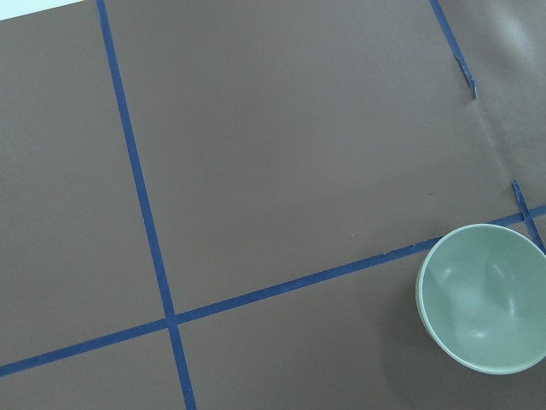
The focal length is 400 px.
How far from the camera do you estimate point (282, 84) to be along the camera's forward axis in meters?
0.467

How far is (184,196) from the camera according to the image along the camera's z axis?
436mm

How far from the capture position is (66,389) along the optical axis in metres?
0.392

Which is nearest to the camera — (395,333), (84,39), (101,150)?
(395,333)

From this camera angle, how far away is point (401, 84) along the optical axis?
469mm

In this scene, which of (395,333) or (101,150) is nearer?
(395,333)

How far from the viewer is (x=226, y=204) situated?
1.427 ft

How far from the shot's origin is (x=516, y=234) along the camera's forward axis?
0.379 metres

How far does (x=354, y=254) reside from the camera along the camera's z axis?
0.426 meters

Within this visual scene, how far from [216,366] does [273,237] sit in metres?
0.144

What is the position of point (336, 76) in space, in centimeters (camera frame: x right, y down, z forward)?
(7.5, -15.5, 47.0)

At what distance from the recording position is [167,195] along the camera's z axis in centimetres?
43.6

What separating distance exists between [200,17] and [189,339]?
374mm

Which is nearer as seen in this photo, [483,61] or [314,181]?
[314,181]

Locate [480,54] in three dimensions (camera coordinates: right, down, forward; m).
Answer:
(0.251, -0.185, 0.479)

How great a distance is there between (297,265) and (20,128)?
34.8 cm

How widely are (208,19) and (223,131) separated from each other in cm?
14.7

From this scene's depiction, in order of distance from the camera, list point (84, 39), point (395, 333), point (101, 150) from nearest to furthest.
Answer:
1. point (395, 333)
2. point (101, 150)
3. point (84, 39)

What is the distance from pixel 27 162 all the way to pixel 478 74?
53.1 centimetres

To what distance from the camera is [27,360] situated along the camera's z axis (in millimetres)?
397

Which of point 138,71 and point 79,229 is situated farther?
point 138,71

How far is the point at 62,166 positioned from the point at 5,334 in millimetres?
183

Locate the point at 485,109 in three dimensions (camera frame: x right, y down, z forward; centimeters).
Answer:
(24.8, -11.4, 46.4)
